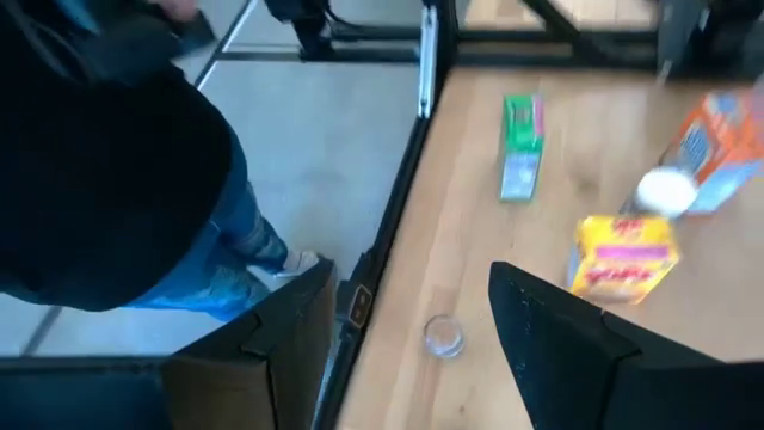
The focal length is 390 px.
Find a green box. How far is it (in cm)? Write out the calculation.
Location: (521, 142)
Endpoints: (500, 147), (542, 147)
Size in pixels = 542 − 500 = 42 px
True size ≈ 4.2 cm
Depth = focal length × true size / size in pixels = 390 × 4.2 / 42 = 39.0 cm
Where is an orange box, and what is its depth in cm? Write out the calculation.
Location: (718, 147)
Endpoints: (688, 118), (745, 182)
Size in pixels = √((745 − 688)² + (182 − 118)²) = 86 px
True size ≈ 8.1 cm
Depth = focal length × true size / size in pixels = 390 × 8.1 / 86 = 36.7 cm
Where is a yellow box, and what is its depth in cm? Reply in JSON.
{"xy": [624, 257], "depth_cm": 32.5}
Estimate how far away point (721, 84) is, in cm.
50.7
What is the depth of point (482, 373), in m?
0.421
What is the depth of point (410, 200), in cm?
54.8
